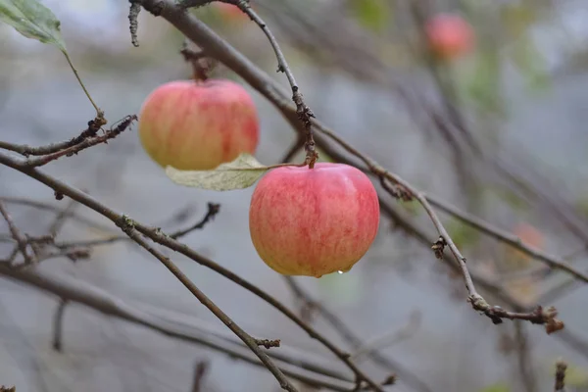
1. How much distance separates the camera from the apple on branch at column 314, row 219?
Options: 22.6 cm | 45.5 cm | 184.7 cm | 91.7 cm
45.5 cm
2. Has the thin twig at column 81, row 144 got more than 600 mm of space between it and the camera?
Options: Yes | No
No
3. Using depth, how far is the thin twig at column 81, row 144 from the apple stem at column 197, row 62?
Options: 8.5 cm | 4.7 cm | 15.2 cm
15.2 cm
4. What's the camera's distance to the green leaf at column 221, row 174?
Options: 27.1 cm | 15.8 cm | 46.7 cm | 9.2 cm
46.7 cm
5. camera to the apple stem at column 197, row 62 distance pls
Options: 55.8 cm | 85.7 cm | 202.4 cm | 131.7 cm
55.8 cm
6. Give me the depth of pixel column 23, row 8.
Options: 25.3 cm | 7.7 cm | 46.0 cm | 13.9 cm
46.0 cm
